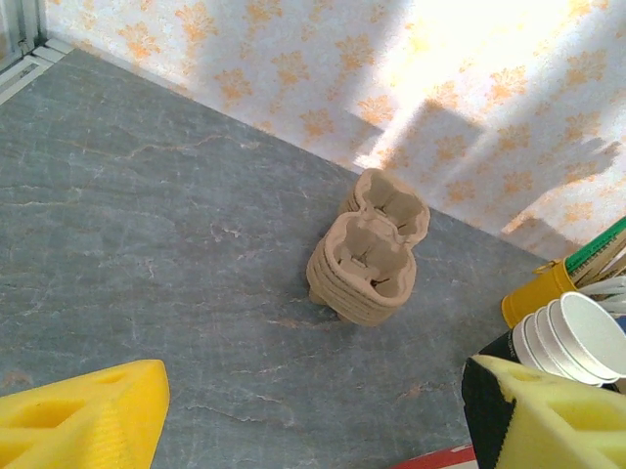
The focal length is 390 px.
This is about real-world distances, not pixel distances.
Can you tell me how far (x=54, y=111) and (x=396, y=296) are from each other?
0.453 m

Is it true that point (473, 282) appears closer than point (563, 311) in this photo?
No

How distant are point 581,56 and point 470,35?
5.95 inches

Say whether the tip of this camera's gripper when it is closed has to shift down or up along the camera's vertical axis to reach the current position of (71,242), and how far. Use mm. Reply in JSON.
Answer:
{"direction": "up", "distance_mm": 27}

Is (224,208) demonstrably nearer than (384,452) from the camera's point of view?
No

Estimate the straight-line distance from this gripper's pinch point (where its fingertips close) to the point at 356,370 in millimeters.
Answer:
351

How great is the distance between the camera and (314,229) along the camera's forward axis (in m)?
0.525

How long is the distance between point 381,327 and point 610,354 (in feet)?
0.746

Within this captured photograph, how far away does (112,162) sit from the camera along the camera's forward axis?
0.450m

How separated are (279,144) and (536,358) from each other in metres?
0.443

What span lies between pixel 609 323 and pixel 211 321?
0.410 meters

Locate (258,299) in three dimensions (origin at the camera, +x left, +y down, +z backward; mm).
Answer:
(54, 70, -423)

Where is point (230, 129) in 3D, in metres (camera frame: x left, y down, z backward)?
(0.117, -0.159, -0.576)

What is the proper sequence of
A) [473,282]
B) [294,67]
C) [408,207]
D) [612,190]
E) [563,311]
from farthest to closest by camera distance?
[612,190] > [473,282] > [294,67] > [408,207] > [563,311]

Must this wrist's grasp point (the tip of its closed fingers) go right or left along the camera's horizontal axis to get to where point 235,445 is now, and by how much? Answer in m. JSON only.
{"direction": "left", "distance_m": 0.064}

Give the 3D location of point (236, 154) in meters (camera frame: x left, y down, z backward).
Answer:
(0.103, -0.115, -0.549)

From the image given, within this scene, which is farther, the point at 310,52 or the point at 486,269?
the point at 486,269

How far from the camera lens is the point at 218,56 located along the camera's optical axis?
55.8cm

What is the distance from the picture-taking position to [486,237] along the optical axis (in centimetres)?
70.0

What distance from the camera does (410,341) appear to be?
1.567 ft

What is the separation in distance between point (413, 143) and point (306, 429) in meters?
0.463

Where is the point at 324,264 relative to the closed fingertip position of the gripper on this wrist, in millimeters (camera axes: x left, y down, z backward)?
(-15, -6, -295)

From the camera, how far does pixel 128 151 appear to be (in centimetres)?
47.0

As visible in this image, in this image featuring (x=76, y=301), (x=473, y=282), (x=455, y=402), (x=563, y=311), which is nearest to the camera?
(x=76, y=301)

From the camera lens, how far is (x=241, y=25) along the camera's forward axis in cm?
52.5

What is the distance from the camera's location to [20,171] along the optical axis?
394 mm

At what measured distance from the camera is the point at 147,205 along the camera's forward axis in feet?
1.426
